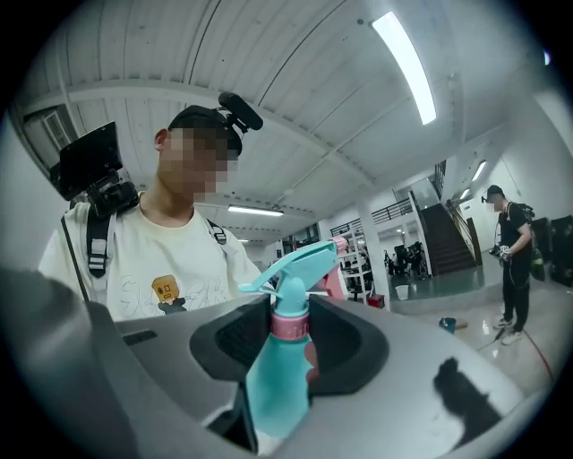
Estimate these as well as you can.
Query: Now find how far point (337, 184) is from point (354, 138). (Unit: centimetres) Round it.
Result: 115 cm.
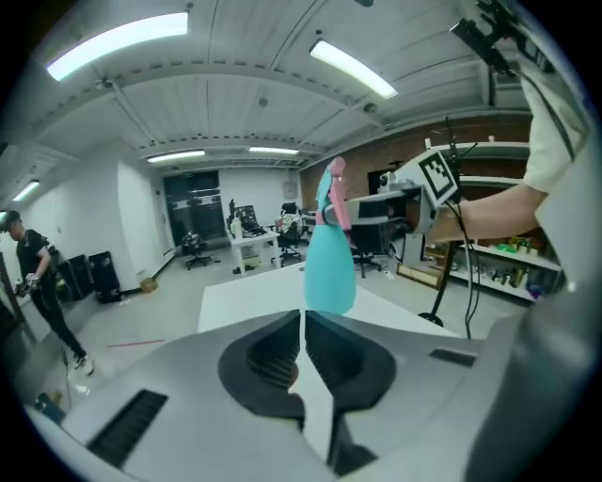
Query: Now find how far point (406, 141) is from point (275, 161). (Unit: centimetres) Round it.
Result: 402 cm.
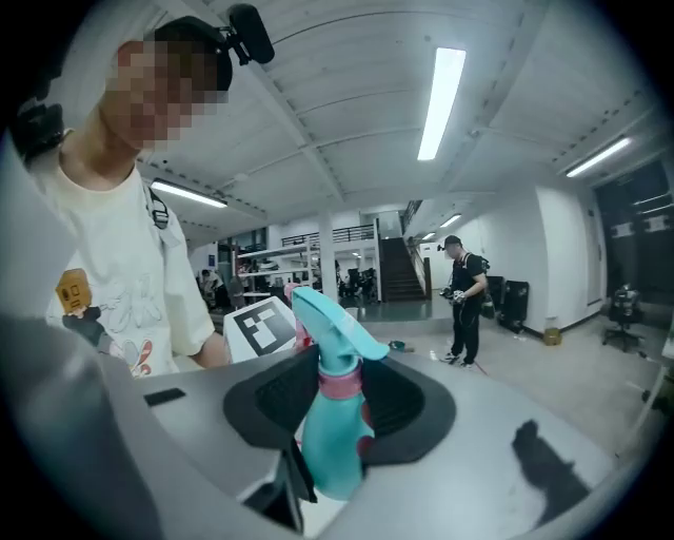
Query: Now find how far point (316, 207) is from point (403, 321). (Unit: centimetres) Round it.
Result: 295 cm.
